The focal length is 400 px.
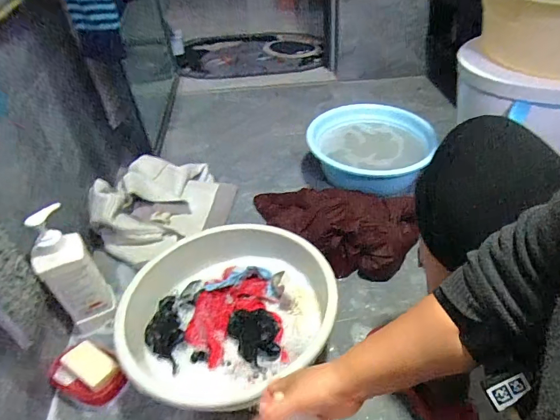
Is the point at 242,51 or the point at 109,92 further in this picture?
the point at 242,51

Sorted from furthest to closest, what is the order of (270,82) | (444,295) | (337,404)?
(270,82) → (337,404) → (444,295)

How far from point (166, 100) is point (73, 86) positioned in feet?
1.48

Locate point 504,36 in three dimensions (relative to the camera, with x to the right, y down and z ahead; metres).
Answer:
(0.447, -0.345, 0.737)

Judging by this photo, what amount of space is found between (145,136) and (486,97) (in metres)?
1.00

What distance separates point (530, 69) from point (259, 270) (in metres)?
0.70

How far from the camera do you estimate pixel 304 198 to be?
101.9cm

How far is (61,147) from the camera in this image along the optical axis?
98.7 cm

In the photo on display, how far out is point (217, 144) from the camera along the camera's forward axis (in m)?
1.44

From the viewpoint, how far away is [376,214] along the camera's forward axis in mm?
982

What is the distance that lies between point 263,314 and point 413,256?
1.339ft

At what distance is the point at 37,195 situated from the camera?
0.86 metres

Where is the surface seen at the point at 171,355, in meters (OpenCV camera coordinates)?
(-0.194, 0.272, 0.776)

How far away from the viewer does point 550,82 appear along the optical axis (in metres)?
0.73

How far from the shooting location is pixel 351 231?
0.92 metres

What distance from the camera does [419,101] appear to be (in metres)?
1.62

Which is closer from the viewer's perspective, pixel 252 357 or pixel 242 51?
pixel 252 357

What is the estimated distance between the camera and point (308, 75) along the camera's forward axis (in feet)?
6.16

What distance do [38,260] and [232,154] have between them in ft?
2.34

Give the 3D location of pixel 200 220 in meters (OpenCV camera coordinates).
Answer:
(-0.207, 0.031, 1.147)

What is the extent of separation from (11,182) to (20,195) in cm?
2.5

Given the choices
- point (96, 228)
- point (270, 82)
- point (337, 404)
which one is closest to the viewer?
point (337, 404)

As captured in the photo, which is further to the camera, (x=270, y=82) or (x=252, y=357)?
(x=270, y=82)
